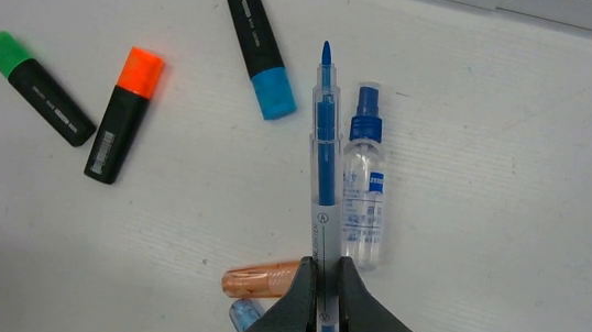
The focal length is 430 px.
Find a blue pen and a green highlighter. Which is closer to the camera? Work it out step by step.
Blue pen: at (327, 174), depth ≈ 12.6 cm
Green highlighter: at (11, 58), depth ≈ 32.6 cm
Comparison: 12.6 < 32.6
Closer to the camera: blue pen
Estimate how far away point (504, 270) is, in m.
0.312
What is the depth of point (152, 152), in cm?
33.4
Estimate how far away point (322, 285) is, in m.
0.135
